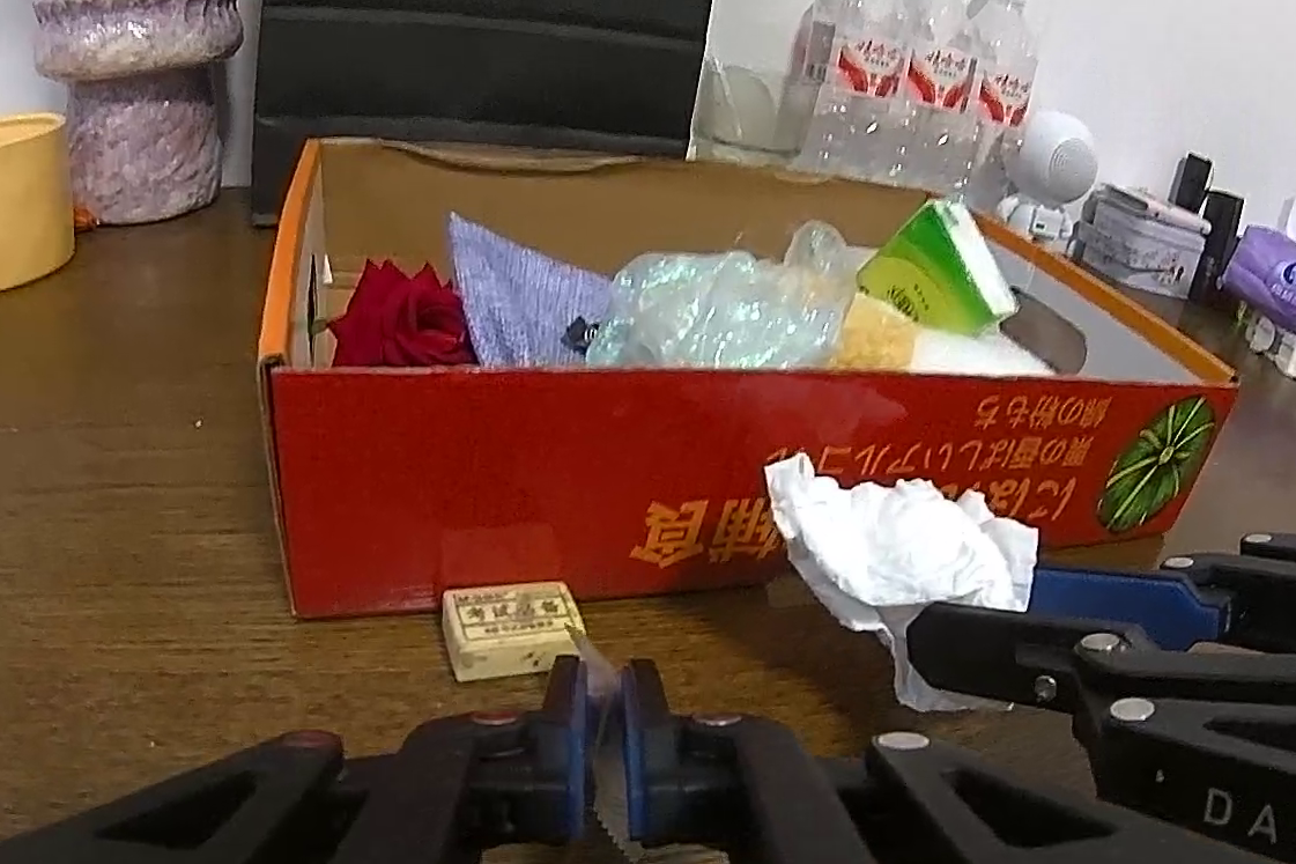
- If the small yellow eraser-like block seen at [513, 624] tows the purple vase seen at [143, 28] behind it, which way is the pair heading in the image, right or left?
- right
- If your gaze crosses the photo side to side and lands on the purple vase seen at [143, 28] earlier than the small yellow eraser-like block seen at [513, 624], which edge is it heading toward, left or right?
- right
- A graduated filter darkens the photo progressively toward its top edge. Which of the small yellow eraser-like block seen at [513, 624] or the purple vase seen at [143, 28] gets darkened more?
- the purple vase
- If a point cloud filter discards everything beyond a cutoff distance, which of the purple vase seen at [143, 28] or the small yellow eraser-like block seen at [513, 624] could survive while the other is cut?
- the small yellow eraser-like block
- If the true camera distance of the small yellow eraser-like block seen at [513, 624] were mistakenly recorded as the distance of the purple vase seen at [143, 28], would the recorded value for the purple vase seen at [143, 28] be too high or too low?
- too low
